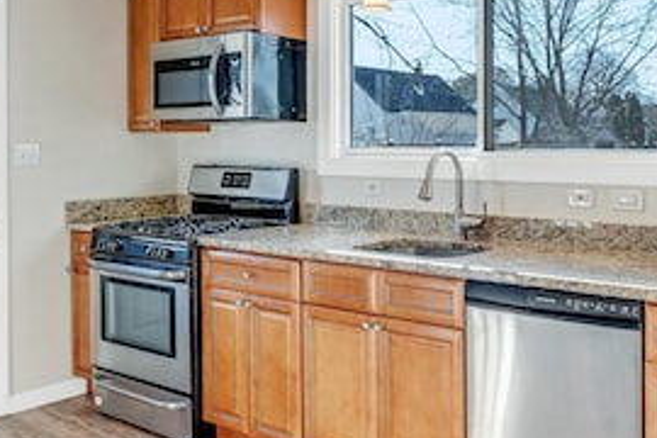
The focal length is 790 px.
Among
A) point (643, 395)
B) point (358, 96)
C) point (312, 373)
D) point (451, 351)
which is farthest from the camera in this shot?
point (358, 96)

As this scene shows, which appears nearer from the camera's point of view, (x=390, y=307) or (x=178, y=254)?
(x=390, y=307)

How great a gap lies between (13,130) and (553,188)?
264 cm

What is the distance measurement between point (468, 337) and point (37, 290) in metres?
2.57

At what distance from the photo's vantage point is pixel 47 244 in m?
4.33

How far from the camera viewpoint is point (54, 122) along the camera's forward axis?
4.31m

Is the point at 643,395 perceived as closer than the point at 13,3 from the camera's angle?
Yes

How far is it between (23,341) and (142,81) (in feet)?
4.79

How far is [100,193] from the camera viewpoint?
4.51 m

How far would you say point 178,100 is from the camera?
4183 mm

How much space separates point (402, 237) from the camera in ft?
11.5

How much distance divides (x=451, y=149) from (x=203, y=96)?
4.21ft

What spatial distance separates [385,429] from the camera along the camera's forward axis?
2.83 m

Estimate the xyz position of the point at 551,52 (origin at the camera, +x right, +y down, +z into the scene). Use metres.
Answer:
(0.92, -0.69, 3.16)

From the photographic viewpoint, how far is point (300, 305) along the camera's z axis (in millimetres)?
3116

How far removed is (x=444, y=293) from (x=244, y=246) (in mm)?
1013

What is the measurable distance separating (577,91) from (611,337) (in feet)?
4.18

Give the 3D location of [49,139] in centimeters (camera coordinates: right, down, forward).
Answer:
(-136, -39, 430)

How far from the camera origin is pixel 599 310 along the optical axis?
2.19 meters

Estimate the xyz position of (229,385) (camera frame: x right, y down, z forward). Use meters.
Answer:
(-0.39, 0.71, 3.47)

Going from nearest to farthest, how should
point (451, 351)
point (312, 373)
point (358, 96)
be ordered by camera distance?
1. point (451, 351)
2. point (312, 373)
3. point (358, 96)

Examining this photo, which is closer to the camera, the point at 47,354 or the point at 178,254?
the point at 178,254

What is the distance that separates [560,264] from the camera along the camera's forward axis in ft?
8.37
